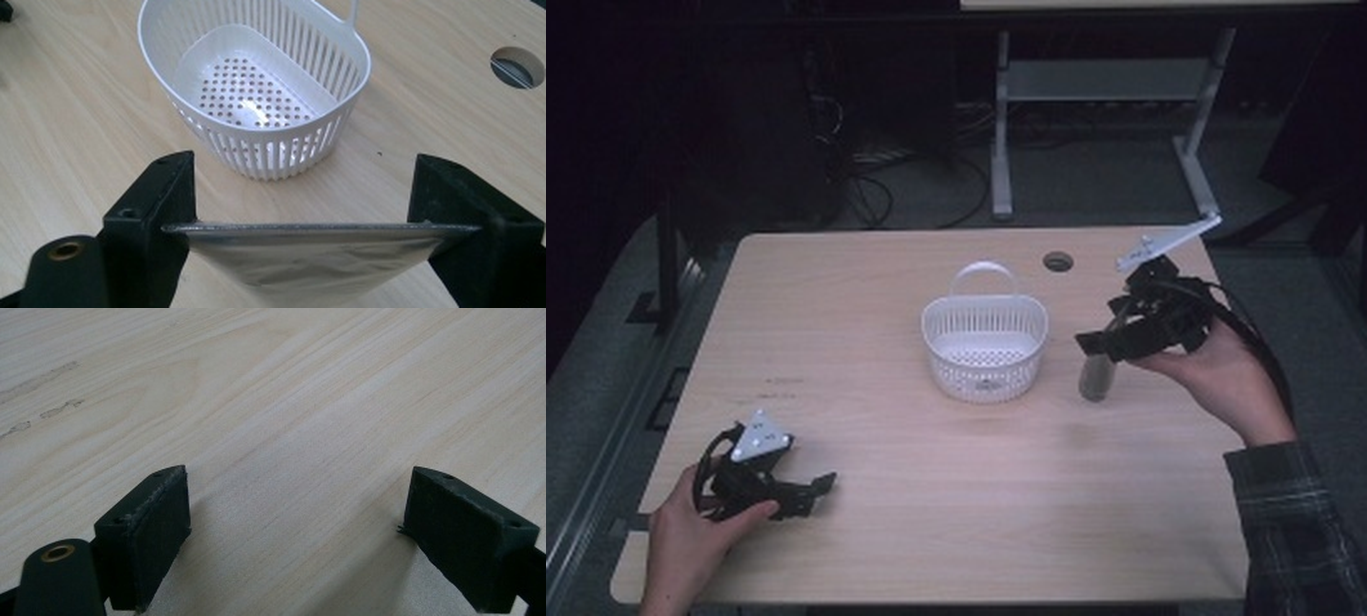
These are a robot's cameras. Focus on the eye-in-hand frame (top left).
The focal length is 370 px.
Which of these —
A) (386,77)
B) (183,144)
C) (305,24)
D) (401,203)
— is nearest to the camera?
(305,24)

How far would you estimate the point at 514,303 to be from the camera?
0.236 feet

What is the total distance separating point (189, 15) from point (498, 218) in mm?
280

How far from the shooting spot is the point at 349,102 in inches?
8.61

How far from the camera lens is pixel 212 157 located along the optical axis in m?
0.309

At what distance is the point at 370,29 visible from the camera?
367 millimetres

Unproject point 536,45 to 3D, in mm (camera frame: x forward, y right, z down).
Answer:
(357, 259, -106)

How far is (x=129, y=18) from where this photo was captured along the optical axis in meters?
0.373

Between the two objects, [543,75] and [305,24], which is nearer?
[305,24]

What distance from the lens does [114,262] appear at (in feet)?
0.227

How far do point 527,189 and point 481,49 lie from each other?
0.473ft

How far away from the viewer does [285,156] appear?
0.814ft

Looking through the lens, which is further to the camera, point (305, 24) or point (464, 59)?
point (464, 59)

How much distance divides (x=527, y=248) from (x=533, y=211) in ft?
0.899

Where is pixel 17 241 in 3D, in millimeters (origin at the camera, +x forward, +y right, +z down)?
(281, -200, 69)

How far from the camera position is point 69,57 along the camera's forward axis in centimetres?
35.3

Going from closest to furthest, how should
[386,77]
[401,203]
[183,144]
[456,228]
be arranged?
1. [456,228]
2. [401,203]
3. [183,144]
4. [386,77]

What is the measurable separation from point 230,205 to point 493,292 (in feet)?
0.769

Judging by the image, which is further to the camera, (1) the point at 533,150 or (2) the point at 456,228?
(1) the point at 533,150

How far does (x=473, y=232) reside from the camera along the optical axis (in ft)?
0.243

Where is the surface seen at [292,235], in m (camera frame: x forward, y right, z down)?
(0.069, 0.004, 0.015)

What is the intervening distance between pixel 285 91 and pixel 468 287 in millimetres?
270

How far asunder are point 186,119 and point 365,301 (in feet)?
0.592
